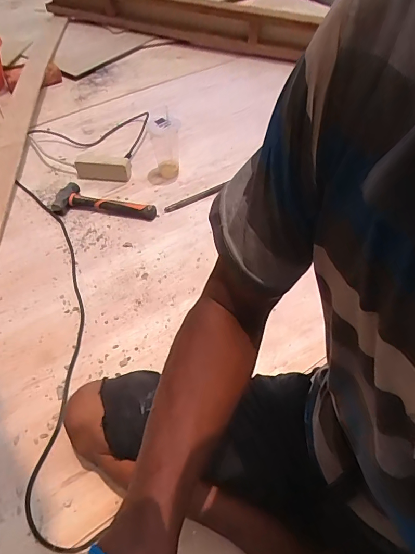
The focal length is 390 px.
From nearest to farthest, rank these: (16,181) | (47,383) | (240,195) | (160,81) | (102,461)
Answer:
(240,195) → (102,461) → (47,383) → (16,181) → (160,81)

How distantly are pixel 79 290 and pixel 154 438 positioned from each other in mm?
630

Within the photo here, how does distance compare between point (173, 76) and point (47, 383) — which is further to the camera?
point (173, 76)

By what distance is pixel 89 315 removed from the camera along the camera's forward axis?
0.840m

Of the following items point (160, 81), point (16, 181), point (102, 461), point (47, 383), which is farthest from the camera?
point (160, 81)

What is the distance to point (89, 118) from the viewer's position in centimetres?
132.6

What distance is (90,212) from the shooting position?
3.413ft

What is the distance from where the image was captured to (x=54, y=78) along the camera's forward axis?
1434mm

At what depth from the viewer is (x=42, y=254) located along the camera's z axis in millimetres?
944

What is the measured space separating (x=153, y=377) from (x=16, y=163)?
0.843 meters

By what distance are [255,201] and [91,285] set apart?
2.160 feet

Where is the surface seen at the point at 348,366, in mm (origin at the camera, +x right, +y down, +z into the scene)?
(122, 78, 335)

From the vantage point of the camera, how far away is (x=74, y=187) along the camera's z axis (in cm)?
103.2

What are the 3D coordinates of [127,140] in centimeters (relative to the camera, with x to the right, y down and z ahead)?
(-25.4, -43.3, 123.5)

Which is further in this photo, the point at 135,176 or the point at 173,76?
the point at 173,76

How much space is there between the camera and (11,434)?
687 millimetres

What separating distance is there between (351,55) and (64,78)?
147.9 cm

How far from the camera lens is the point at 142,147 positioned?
121.2 cm

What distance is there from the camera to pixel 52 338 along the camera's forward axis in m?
0.807

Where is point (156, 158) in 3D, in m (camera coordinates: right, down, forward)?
(-0.154, -0.359, 1.177)

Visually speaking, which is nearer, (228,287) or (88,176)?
(228,287)

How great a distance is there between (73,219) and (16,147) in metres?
0.358

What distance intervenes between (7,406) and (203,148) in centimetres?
88.4
